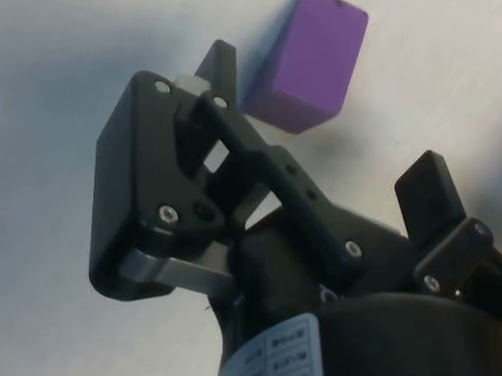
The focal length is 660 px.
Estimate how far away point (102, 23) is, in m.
0.257
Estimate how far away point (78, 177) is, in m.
0.301
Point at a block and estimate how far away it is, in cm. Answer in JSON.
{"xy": [297, 90], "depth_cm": 24.5}
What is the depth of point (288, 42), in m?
0.244
